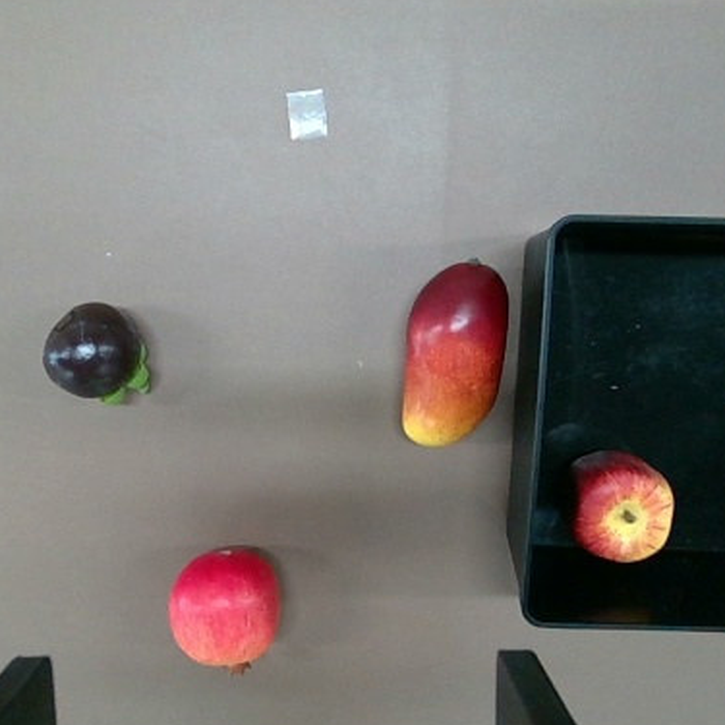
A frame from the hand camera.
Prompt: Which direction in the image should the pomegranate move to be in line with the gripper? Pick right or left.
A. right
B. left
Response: A

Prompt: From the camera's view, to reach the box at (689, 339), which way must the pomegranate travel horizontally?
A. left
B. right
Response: B

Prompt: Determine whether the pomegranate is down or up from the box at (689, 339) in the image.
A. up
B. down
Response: B

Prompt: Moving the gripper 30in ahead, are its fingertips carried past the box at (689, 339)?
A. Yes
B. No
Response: A

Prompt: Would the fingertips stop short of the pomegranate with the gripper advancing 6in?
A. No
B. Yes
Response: B

